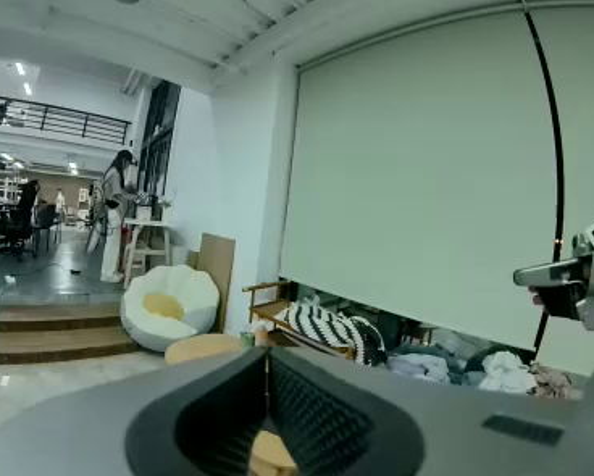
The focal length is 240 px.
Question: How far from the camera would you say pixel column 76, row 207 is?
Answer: 429 cm

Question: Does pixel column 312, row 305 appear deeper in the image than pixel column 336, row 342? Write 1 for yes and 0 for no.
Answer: 1

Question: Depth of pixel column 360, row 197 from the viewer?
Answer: 156 cm

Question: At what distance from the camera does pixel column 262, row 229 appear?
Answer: 187 cm

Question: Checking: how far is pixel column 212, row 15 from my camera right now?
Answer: 157 cm

